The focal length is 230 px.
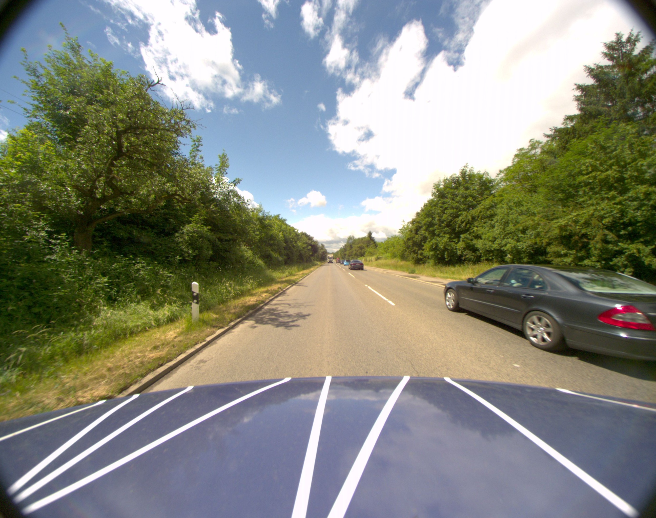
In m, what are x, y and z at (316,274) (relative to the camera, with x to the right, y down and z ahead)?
(-1.35, 1.42, 24.51)

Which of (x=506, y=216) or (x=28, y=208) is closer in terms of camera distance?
(x=28, y=208)

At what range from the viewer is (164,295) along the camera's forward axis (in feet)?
26.6

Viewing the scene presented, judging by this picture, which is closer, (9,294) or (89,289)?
(9,294)

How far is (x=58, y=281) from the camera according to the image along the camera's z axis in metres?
5.80

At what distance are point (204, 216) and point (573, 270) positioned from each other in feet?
62.0

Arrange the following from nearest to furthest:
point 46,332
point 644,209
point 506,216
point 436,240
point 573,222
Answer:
point 46,332, point 644,209, point 573,222, point 506,216, point 436,240

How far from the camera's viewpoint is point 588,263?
10.7 m

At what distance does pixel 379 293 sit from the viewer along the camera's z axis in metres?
10.8

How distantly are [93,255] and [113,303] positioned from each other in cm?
195

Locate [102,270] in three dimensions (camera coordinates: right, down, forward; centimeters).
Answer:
(-710, 29, 721)

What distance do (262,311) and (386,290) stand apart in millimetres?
6733

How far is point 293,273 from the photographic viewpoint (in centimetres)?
2529

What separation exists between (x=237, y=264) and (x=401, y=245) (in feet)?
96.5

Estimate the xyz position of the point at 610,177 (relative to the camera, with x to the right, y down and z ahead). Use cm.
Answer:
(1219, -364, 998)

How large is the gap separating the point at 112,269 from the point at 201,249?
14.3ft

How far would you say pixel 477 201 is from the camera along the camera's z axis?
21584 mm

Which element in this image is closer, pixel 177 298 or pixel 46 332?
pixel 46 332

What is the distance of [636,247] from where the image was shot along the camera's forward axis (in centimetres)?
983

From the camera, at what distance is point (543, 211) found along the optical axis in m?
13.4

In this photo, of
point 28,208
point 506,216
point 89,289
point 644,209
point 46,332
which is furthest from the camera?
point 506,216

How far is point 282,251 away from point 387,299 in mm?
26106

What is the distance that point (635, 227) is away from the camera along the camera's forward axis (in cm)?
925
